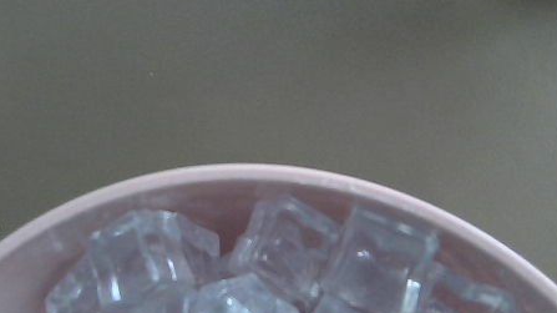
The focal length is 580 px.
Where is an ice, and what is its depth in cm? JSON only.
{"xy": [287, 245], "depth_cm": 16.1}
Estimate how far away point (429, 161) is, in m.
0.221
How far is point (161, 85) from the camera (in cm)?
23.2
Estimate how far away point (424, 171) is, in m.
0.221
